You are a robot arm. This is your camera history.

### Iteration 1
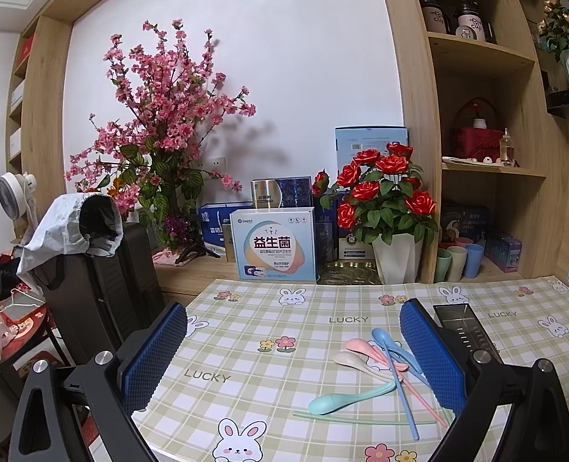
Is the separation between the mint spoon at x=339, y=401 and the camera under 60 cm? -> yes
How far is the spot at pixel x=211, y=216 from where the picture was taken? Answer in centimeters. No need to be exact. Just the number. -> 110
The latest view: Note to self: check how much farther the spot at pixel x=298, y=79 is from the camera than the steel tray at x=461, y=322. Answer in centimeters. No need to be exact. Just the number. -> 47
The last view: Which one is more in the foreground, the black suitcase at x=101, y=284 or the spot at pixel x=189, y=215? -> black suitcase at x=101, y=284

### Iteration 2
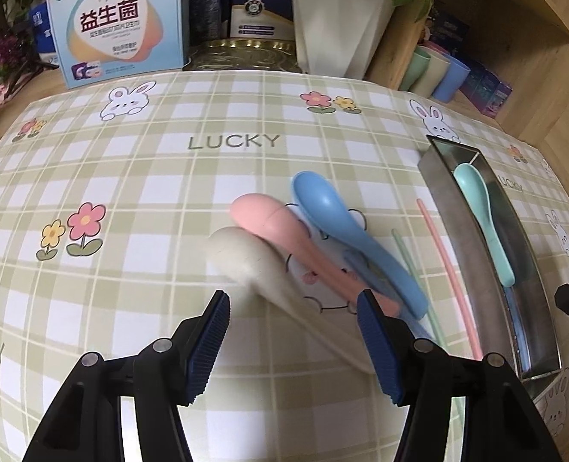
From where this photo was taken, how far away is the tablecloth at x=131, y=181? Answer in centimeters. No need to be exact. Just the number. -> 21
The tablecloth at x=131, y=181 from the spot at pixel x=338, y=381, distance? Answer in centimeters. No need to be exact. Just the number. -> 23
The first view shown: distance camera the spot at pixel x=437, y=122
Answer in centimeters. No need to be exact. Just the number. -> 56
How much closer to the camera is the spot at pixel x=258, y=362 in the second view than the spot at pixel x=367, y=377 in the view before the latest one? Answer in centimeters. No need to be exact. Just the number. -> 25

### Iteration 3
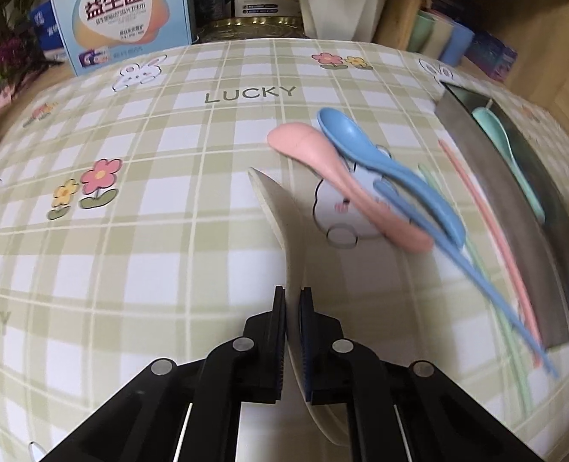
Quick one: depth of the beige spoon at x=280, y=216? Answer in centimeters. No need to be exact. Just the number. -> 14
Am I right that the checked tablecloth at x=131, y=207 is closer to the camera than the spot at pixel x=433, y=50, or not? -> yes
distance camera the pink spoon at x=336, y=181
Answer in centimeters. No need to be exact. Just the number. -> 17

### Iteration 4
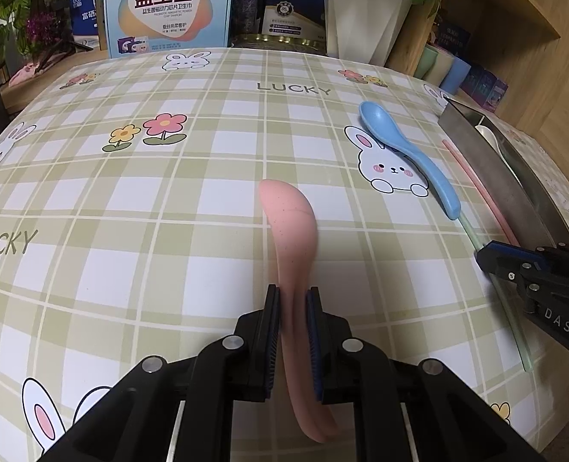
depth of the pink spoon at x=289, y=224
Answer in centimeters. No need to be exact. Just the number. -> 15
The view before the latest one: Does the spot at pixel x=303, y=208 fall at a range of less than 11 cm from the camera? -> no
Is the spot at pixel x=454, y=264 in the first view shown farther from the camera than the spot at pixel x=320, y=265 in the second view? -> yes

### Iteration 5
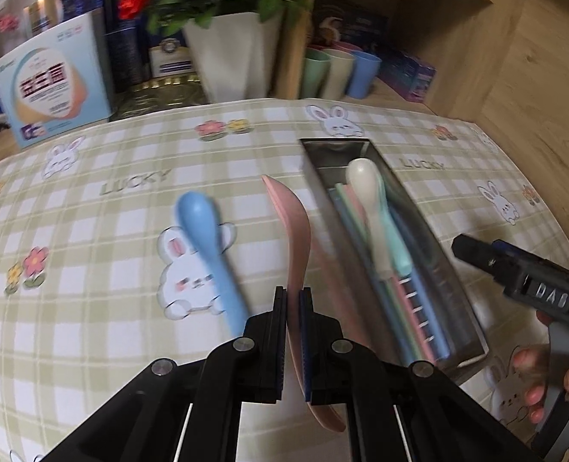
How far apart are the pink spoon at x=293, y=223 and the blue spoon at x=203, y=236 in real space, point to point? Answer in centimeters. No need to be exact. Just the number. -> 12
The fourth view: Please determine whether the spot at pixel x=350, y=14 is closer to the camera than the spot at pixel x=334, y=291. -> no

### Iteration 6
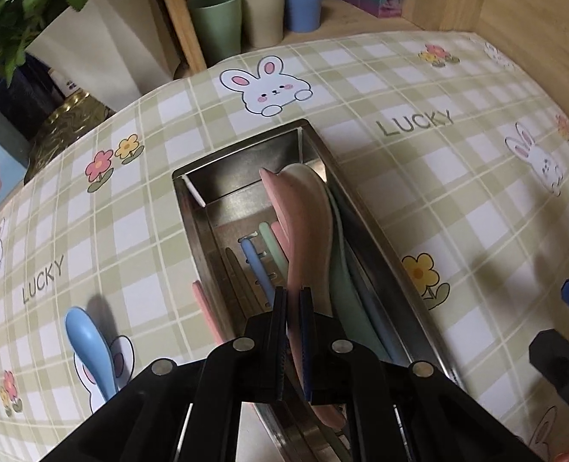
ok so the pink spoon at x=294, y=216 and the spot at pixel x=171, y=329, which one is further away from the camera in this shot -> spot at pixel x=171, y=329
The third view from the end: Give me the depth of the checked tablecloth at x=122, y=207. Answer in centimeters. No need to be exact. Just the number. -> 15
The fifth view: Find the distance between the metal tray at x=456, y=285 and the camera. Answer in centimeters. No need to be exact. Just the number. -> 20
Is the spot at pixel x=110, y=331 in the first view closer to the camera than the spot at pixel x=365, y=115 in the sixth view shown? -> no
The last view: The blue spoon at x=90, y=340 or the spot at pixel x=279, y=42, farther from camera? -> spot at pixel x=279, y=42
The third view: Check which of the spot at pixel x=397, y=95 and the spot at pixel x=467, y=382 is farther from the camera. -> spot at pixel x=397, y=95
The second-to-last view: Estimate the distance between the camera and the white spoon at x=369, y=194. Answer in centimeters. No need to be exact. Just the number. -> 27
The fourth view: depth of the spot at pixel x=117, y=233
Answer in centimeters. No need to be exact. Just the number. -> 14
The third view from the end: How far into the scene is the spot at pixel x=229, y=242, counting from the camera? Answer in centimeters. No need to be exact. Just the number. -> 15
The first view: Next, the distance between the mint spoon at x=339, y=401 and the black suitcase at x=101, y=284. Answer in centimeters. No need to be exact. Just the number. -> 67
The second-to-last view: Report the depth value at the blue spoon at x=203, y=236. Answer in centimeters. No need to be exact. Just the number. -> 23
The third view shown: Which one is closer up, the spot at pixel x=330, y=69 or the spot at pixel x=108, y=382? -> spot at pixel x=108, y=382
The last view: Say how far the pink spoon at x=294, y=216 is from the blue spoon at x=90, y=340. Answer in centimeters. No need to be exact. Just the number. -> 17
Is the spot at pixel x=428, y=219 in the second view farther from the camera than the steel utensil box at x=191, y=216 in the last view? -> yes
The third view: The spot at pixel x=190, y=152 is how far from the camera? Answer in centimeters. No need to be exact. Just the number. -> 19
